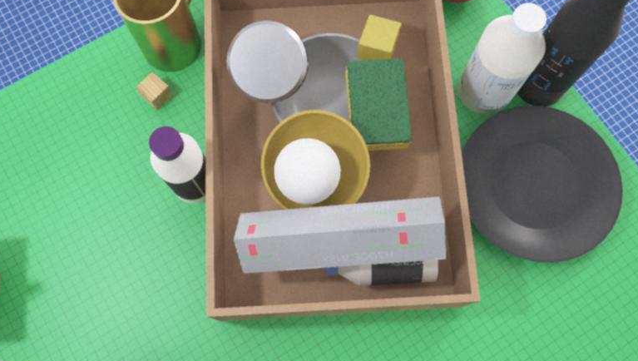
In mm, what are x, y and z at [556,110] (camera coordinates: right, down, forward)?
(270, -80, 684)

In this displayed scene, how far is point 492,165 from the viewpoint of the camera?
681mm

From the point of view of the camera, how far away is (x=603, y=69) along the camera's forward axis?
4.994 ft

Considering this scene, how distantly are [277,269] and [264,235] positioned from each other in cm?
4.1

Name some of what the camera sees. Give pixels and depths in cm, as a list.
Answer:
- cube [155,91]: 68.2 cm
- sponge [379,102]: 63.4 cm
- bottle [503,60]: 59.3 cm
- plate [541,184]: 67.5 cm

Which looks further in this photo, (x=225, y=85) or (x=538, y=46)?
(x=225, y=85)

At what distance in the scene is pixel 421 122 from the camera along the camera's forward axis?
69.7cm

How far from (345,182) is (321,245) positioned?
9.5cm

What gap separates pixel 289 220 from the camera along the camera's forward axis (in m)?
0.579

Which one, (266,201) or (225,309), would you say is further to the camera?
(266,201)

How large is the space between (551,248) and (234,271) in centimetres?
34.2

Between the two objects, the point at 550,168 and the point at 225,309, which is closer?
the point at 225,309

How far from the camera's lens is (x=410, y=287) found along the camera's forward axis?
2.111 feet

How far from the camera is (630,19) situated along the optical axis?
1.562 metres

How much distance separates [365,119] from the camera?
2.065 ft

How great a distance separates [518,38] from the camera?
1.885ft

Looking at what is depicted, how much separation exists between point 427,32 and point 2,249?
21.30 inches

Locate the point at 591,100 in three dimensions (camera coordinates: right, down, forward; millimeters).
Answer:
(680, -200, 1499)
